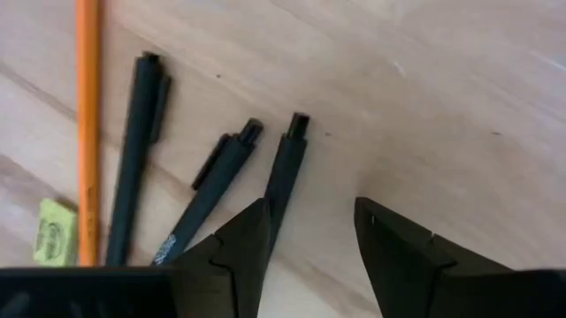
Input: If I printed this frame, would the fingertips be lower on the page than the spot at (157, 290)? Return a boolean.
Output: False.
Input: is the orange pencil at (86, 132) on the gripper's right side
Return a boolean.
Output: False
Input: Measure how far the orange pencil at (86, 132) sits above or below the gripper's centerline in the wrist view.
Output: Up 2.3cm.
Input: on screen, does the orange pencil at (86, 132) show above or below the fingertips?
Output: Above.
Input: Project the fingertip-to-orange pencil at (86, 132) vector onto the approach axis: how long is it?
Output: Approximately 2.7cm.
